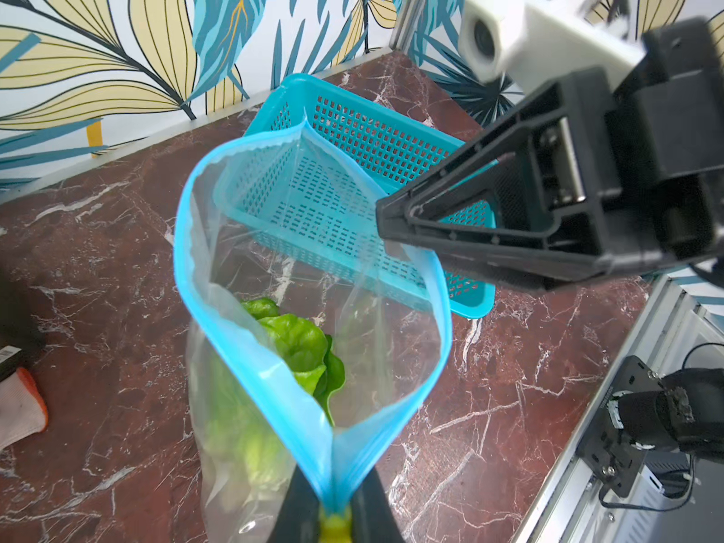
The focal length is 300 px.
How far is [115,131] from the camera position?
43.4 centimetres

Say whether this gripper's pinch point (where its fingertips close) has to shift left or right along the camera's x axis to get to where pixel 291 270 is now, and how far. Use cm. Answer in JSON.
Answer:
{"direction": "left", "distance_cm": 9.5}

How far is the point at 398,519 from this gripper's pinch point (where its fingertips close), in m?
0.34

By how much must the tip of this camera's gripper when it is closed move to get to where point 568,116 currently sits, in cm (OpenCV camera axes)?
(8.0, -10.0, 1.6)

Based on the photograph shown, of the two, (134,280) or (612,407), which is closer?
(134,280)

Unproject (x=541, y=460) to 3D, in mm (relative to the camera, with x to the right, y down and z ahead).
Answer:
(236, 235, 429)

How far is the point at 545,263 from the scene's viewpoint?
0.376 ft

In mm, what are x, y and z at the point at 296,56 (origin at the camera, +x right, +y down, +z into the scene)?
(-132, -400, 590)

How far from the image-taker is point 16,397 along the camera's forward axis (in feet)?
0.93

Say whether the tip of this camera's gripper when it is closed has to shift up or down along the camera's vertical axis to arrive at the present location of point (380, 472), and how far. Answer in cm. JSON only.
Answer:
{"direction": "down", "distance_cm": 17.5}

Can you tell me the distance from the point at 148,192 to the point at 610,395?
29.32 inches

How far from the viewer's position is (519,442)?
0.43 meters

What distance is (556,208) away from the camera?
117 mm

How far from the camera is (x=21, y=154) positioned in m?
0.37

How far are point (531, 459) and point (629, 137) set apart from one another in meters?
0.44

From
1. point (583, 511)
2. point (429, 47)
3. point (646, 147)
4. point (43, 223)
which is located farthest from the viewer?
point (429, 47)

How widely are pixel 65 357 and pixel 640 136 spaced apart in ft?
1.62

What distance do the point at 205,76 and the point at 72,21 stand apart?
0.595 ft

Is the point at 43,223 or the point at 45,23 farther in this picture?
the point at 43,223

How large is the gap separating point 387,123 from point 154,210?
368 mm

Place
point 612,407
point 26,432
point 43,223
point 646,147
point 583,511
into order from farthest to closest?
1. point 612,407
2. point 583,511
3. point 43,223
4. point 26,432
5. point 646,147

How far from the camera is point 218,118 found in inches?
20.38

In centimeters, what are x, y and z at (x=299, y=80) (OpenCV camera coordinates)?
(-9.5, -26.8, 44.7)

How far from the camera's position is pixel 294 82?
1.449ft

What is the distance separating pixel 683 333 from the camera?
59.4cm

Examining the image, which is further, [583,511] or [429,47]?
[429,47]

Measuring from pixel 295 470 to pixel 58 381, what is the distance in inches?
15.73
